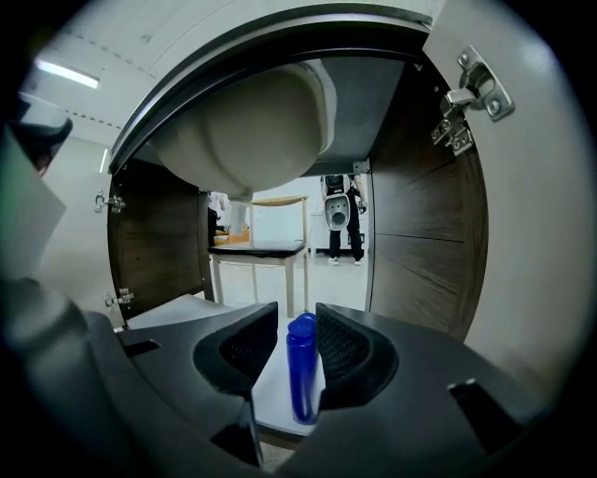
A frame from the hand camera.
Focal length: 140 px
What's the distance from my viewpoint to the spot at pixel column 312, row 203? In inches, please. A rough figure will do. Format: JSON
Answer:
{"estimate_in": 115}
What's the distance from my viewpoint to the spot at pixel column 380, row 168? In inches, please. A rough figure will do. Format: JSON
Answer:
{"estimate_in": 13}
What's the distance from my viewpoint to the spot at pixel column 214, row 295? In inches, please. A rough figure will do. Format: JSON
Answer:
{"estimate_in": 24}
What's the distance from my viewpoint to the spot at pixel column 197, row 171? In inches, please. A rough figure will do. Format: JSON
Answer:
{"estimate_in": 10}
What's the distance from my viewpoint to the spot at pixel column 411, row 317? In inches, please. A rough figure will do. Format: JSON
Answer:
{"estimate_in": 7}
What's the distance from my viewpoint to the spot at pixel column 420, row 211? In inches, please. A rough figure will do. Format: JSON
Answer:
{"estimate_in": 7}
